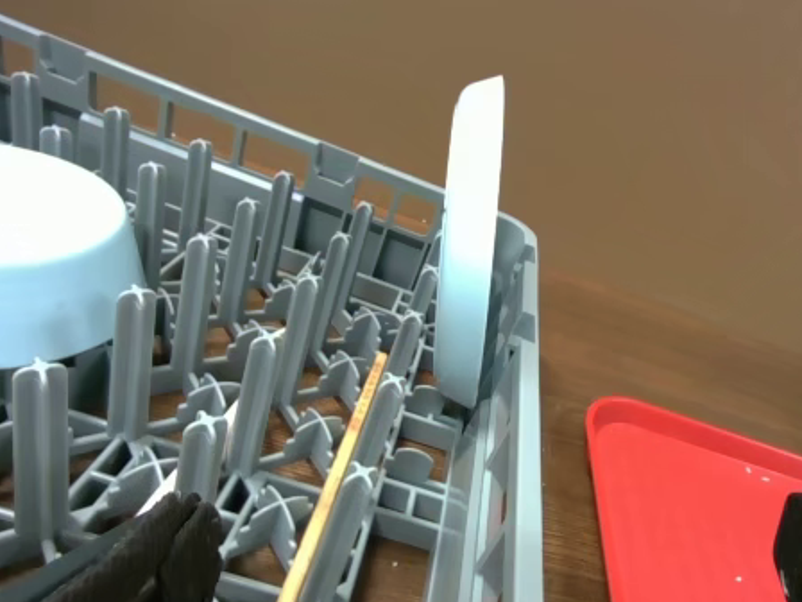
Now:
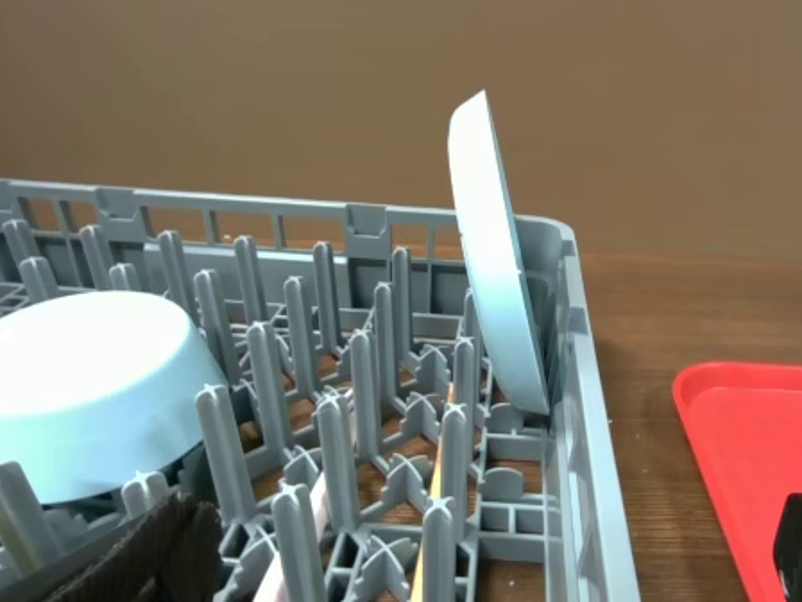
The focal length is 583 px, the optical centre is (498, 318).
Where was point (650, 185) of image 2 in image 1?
[610, 216]
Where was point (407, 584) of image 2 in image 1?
[294, 543]
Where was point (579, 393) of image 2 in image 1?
[515, 396]
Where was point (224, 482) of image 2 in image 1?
[121, 394]
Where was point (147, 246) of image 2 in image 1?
[86, 117]
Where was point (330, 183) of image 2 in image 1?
[299, 114]
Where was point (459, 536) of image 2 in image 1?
[365, 507]
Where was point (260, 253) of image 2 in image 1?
[214, 164]
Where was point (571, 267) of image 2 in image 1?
[529, 273]
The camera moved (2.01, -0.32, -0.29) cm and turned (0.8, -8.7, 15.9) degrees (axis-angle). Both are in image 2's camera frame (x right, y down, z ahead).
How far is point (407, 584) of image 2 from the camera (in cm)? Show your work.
Same point in image 1: (294, 543)
Lens distortion: small
With the camera's turn undone = (294, 543) rotated by (-0.8, 8.7, -15.9) degrees = (455, 579)
Disparity in x = 455 − 407 = 48 px
Pixels from centre = 455 − 498 = -43 px
Depth = (focal length × move right − pixels from centre × move ahead) ÷ disparity = (583 × 2.01 − (-43) × (-0.29)) ÷ 48 = (1171.83 − 12.47) ÷ 48 = 1159.36 ÷ 48 = 24.2 cm
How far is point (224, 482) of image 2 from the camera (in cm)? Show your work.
Same point in image 1: (121, 394)
Lens distortion: small
With the camera's turn undone = (121, 394) rotated by (-0.8, 8.7, -15.9) degrees = (267, 478)
Disparity in x = 267 − 224 = 43 px
Pixels from centre = 267 − 498 = -231 px
Depth = (focal length × move right − pixels from centre × move ahead) ÷ disparity = (583 × 2.01 − (-231) × (-0.29)) ÷ 43 = (1171.83 − 66.99) ÷ 43 = 1104.84 ÷ 43 = 25.7 cm
